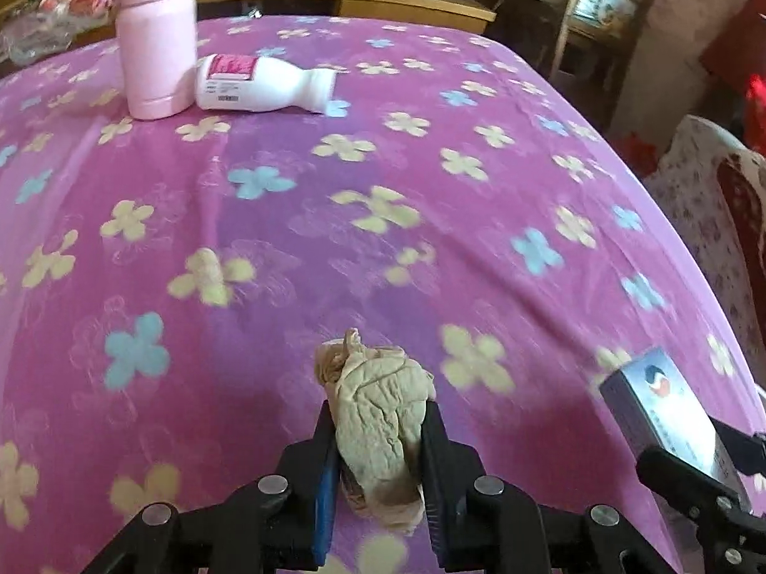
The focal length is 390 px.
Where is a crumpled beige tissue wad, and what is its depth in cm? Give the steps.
Position in the image: (378, 427)
Endpoints: (336, 442), (423, 418)
Size in pixels = sqrt((423 - 336)**2 + (442 - 418)**2) = 90 px
Physical size ~ 2.4 cm
Distance = focal length * physical size / size in pixels = 390 * 2.4 / 90 = 10.4 cm
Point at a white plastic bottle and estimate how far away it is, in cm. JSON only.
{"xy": [259, 84], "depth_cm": 24.3}
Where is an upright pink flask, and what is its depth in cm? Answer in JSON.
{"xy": [156, 33], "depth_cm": 19.4}
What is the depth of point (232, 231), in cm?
20.3
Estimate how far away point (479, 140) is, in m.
0.302
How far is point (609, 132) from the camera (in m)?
1.221
